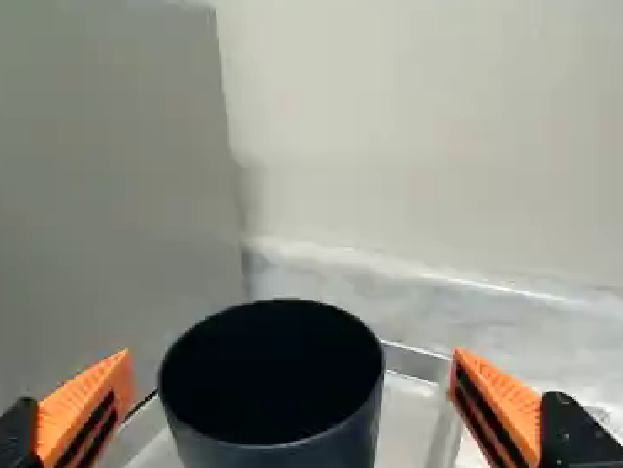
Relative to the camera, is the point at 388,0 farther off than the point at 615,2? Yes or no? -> yes
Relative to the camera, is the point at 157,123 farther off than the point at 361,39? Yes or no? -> no
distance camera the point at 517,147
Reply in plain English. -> The point at 517,147 sits about 0.337 metres away.
